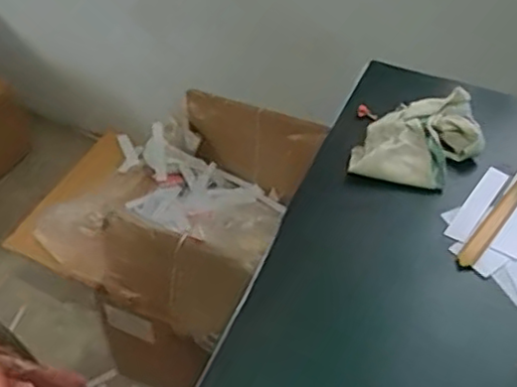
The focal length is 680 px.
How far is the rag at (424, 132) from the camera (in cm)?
70.0
